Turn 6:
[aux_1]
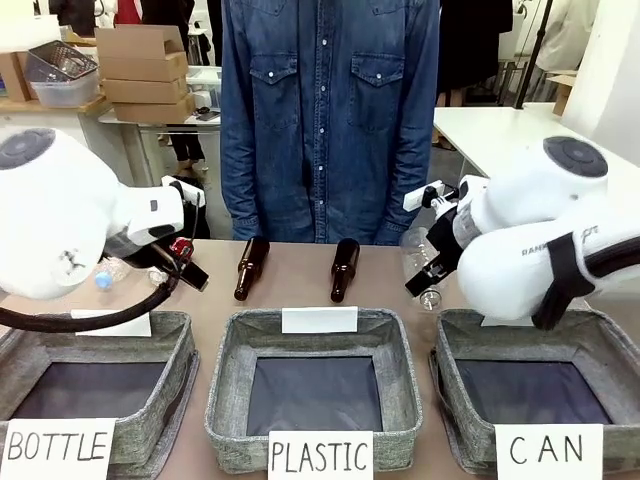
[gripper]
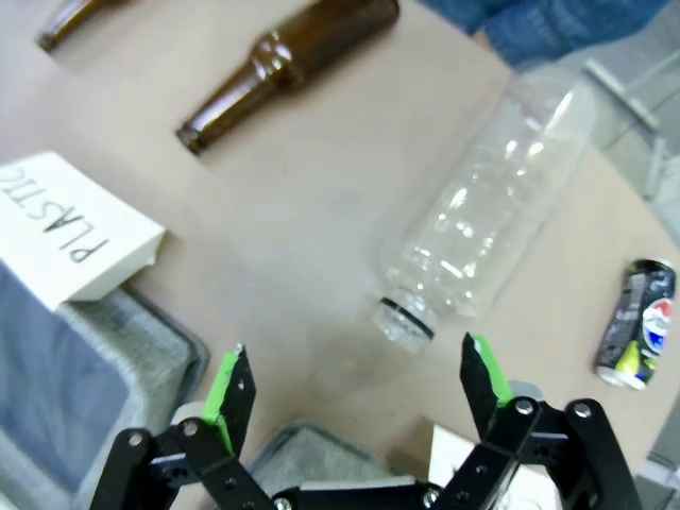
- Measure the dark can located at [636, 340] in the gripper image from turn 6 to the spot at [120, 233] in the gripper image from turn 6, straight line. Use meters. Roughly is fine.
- around 0.40 m
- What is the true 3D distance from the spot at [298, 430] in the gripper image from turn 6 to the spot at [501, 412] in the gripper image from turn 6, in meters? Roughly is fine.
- around 0.19 m
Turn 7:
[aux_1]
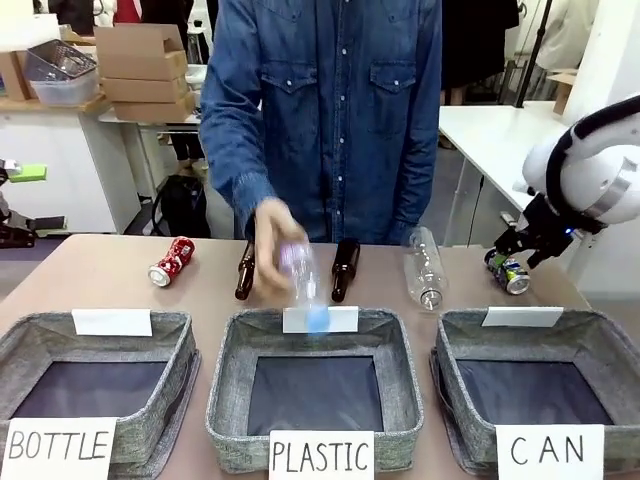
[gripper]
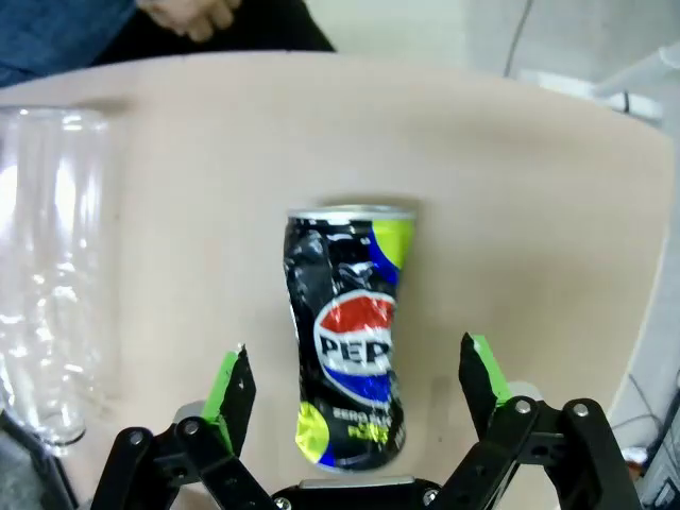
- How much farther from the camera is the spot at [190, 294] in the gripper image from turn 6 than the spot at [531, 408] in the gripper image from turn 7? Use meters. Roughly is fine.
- 0.16 m
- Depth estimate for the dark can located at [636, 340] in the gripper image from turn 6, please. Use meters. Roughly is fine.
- around 0.25 m
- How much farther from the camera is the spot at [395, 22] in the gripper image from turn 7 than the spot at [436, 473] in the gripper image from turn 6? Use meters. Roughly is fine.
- 0.68 m
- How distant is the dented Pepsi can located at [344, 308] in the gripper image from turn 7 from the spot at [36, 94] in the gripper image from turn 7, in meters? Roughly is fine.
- around 0.29 m
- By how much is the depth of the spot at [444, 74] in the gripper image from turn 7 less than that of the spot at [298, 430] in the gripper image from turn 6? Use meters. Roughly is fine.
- 0.09 m
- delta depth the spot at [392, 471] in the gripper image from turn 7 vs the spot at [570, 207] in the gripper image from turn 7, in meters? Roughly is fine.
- around 0.05 m
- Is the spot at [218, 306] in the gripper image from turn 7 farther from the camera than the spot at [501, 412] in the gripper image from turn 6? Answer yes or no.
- yes
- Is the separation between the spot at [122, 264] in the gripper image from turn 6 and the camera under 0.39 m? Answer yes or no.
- yes
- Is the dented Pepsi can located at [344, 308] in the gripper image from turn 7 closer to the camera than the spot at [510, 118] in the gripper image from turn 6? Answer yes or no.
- yes
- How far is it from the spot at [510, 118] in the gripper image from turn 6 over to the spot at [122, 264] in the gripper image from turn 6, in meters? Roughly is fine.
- around 0.31 m
